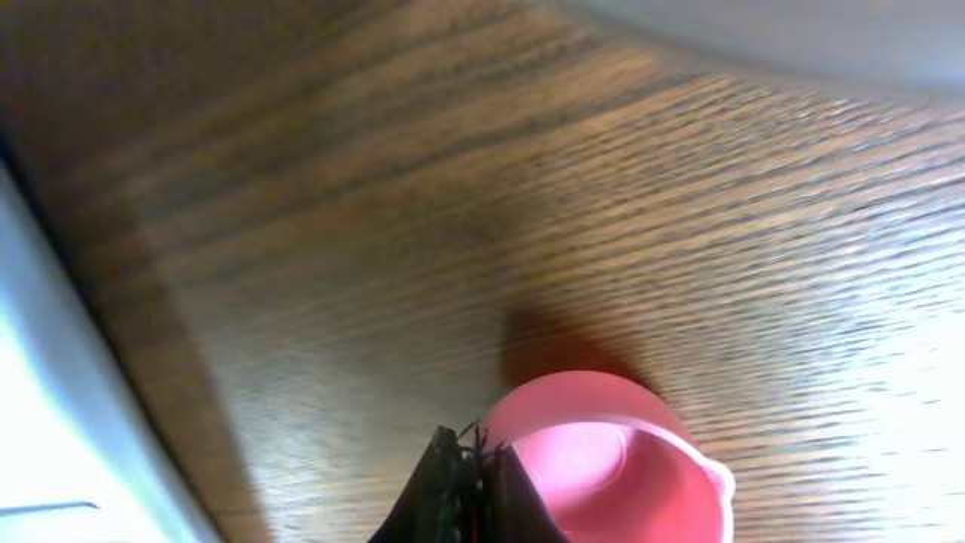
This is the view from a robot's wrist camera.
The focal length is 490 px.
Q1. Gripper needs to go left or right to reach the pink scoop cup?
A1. right

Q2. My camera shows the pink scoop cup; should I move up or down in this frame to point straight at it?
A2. down

